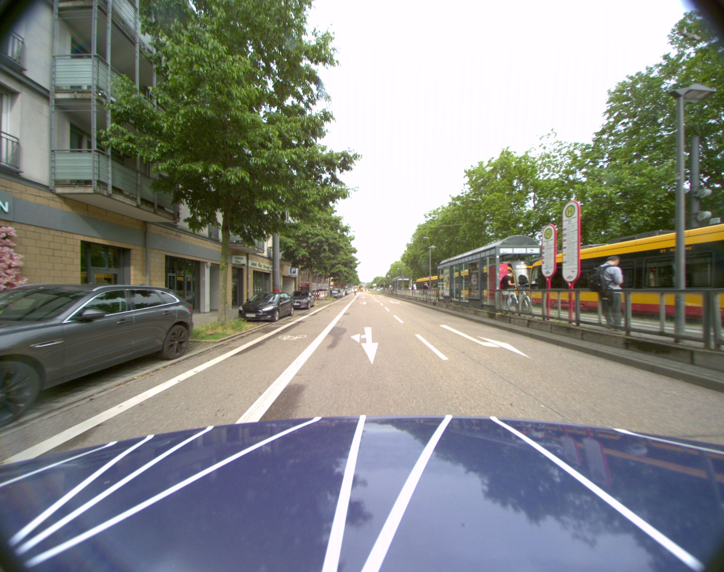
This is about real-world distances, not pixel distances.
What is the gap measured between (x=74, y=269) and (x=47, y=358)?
22.3 ft

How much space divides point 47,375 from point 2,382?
1.26 ft

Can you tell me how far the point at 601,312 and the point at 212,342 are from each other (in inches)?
404

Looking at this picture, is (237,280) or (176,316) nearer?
(176,316)

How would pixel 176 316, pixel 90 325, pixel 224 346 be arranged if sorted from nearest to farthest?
pixel 90 325, pixel 176 316, pixel 224 346

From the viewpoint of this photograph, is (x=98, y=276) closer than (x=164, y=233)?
Yes

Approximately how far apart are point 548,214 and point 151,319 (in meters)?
38.5

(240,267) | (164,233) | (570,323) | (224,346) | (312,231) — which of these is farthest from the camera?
(312,231)

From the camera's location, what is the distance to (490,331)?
30.4 feet

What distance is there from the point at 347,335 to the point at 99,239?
29.7ft

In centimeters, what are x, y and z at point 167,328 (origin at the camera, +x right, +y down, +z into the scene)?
(-417, 84, 540)

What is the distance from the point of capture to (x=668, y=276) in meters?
11.4

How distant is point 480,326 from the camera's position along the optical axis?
10275mm

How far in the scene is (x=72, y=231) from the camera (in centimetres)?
784

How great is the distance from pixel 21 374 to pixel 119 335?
1253mm

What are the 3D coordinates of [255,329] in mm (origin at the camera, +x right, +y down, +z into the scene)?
(-4452, 1652, 10451)

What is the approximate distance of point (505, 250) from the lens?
33.8 feet

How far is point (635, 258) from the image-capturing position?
34.1 feet

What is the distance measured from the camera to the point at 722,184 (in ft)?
62.3

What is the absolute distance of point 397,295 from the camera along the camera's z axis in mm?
40263

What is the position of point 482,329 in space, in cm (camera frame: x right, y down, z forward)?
(456, 155, 972)

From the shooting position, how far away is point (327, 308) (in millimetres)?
21391

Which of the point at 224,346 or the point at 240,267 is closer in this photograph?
the point at 224,346
